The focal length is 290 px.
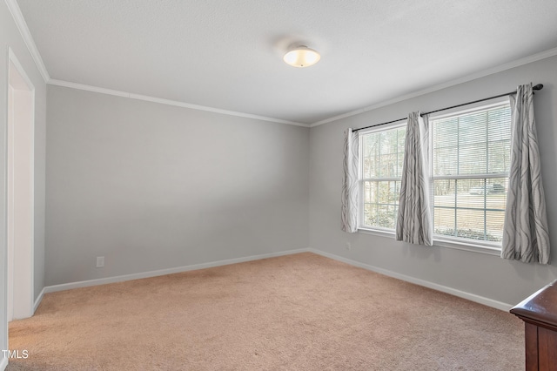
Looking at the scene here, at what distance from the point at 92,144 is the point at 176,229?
1509 millimetres

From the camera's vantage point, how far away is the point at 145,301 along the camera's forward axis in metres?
3.04

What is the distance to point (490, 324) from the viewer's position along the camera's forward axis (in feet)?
8.36

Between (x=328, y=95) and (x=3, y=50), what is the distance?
124 inches

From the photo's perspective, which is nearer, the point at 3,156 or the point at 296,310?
the point at 3,156

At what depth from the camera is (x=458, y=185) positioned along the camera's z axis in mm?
3354

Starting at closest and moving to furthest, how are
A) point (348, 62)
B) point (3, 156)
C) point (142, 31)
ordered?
point (3, 156) < point (142, 31) < point (348, 62)

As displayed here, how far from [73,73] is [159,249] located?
233cm

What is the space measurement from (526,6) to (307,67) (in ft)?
5.60

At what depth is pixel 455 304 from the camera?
2.99 metres

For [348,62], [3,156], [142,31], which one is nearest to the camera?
[3,156]

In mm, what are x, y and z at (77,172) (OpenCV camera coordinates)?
(-2395, -161, 3467)

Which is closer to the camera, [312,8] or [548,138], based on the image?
[312,8]

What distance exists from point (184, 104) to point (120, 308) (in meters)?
2.72

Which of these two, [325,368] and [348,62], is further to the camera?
[348,62]

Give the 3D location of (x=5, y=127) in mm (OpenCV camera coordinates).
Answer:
(-1759, -373, 1872)

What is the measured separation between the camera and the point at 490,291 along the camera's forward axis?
9.75 ft

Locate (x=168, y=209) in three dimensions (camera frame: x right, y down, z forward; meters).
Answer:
(-1.54, 0.33, 4.06)

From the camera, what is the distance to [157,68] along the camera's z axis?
299 cm

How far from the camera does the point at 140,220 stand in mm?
3859

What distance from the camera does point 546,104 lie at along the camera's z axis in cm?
263

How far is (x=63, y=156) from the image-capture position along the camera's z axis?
3.38 m

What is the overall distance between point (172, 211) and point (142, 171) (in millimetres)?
680
